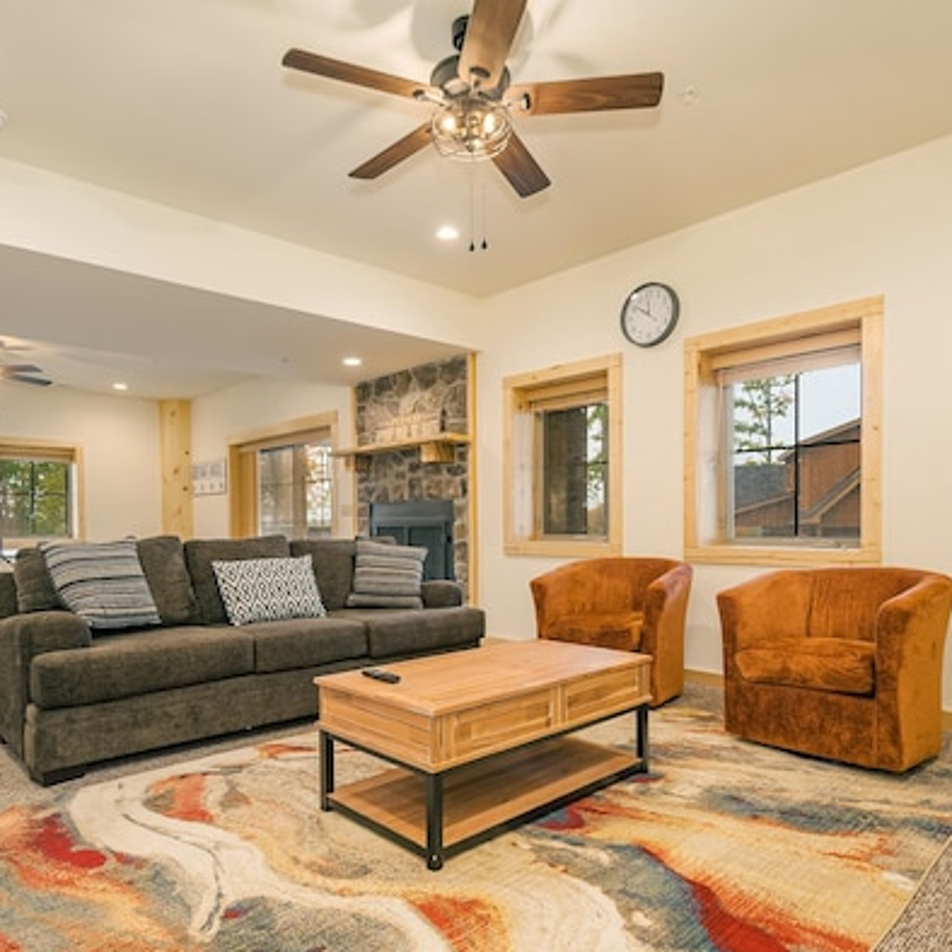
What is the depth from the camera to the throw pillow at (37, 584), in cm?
325.1
